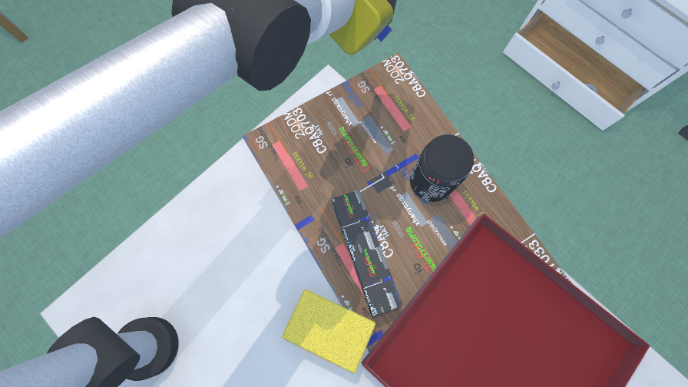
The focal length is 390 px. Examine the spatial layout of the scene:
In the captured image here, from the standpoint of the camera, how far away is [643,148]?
1.467 m

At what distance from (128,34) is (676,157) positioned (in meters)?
2.188

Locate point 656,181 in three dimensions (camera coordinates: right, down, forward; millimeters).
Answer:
(1151, -44, 1432)

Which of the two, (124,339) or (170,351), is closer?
(124,339)

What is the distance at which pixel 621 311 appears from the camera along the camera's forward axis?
1303 millimetres

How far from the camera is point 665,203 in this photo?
4.622ft

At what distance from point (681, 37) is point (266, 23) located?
148.0 cm

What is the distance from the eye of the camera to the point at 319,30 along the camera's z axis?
32.5 cm

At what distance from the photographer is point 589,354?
0.577 m

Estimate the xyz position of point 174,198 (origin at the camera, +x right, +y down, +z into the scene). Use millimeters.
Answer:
(-279, 8, 640)

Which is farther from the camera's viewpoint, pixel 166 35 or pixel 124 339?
pixel 124 339

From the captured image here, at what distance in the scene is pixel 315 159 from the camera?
65.9 centimetres

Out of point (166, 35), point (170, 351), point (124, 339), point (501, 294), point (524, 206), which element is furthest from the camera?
point (524, 206)

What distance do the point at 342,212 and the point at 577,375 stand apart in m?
0.419

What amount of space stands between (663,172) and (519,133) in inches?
21.25

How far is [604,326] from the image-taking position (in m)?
0.588

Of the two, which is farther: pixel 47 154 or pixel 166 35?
pixel 166 35

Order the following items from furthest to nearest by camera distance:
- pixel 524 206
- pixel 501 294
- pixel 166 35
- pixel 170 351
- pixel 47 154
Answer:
1. pixel 524 206
2. pixel 501 294
3. pixel 170 351
4. pixel 166 35
5. pixel 47 154

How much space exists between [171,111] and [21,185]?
8.2cm

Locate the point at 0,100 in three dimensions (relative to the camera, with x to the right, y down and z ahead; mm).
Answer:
(-1315, -357, 1486)

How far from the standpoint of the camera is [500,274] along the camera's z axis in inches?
23.91

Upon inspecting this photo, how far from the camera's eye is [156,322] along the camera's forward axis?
0.555 metres

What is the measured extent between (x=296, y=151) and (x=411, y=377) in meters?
0.396
